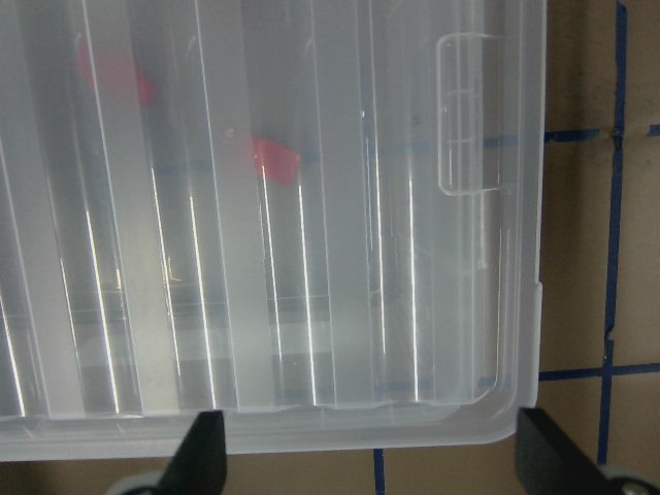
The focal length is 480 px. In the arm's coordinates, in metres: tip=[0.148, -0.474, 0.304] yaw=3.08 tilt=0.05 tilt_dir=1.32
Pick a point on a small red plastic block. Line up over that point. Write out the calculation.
Small red plastic block: at (275, 162)
Where the gripper would land: (348, 261)
Error right in the picture: about -0.056 m
Error up in the picture: about 0.094 m
Picture right, in the arm's axes = (cos(yaw), sin(yaw)) = (cos(3.08), sin(3.08)) = (-0.998, 0.062)
Picture up, in the arm's axes = (-sin(yaw), cos(yaw)) = (-0.062, -0.998)
Move = error right * picture right + error up * picture up = -0.056 * (-0.998, 0.062) + 0.094 * (-0.062, -0.998) = (0.050, -0.097) m
Goal = tip + move = (0.148, -0.474) + (0.050, -0.097) = (0.198, -0.571) m
Distance to move = sqrt(0.050^2 + (-0.097)^2) = 0.109 m
Lined up before the move (within 0.02 m)? 0.109 >= 0.02, so no
